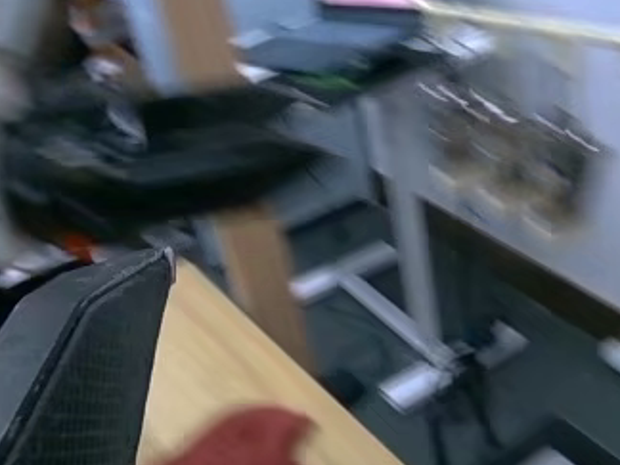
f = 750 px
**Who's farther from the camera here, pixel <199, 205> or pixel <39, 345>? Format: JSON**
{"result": "pixel <199, 205>"}

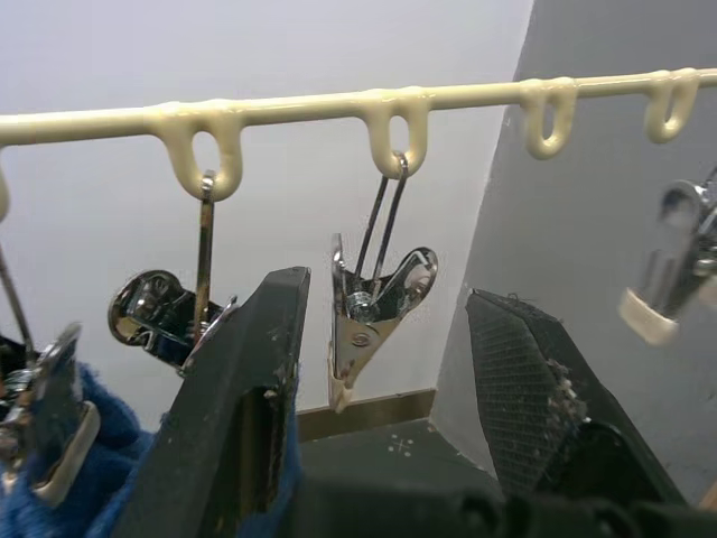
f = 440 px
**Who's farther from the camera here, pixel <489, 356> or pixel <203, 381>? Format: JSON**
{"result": "pixel <489, 356>"}

